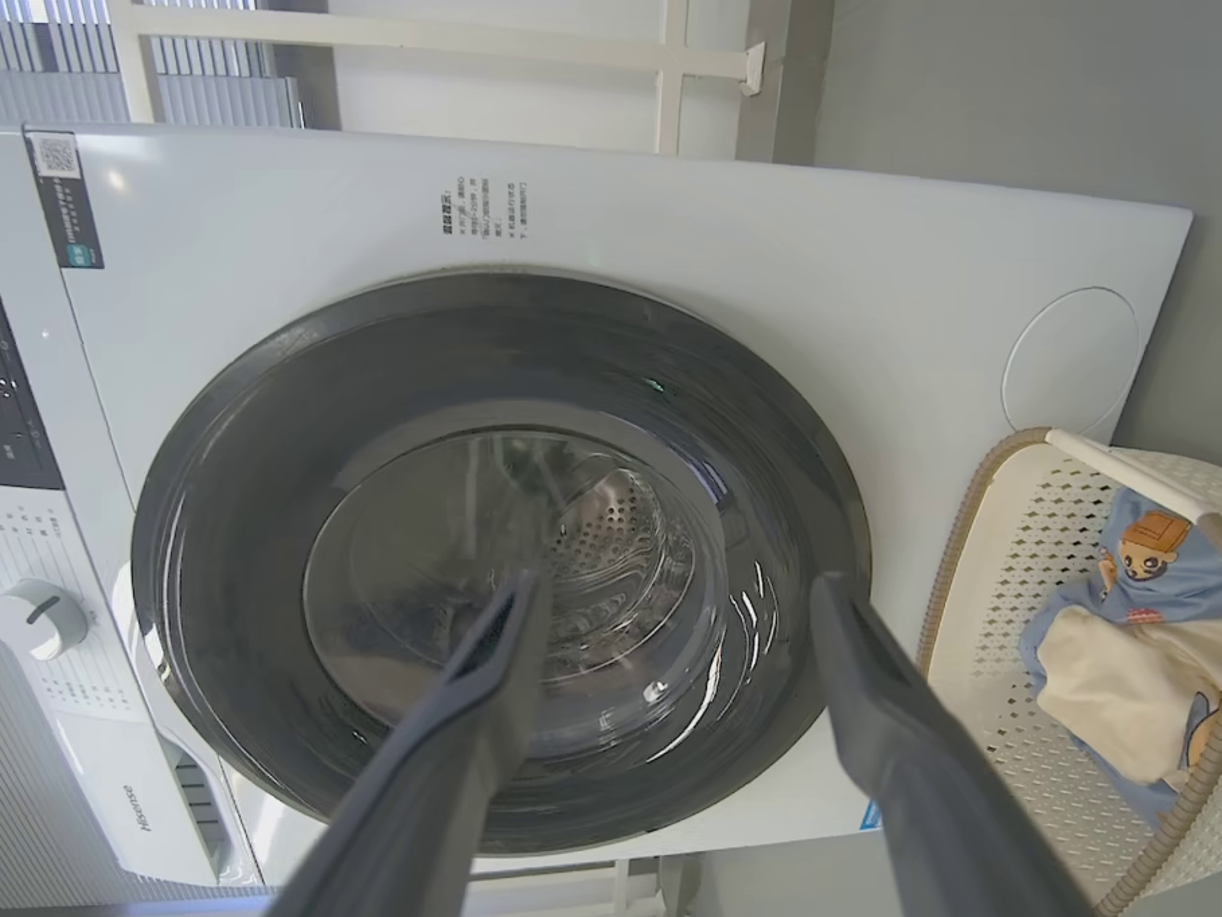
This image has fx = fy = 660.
width of the round knob	2.0in
depth reading for the washing machine	13.0in
estimated depth of the round knob	15.9in
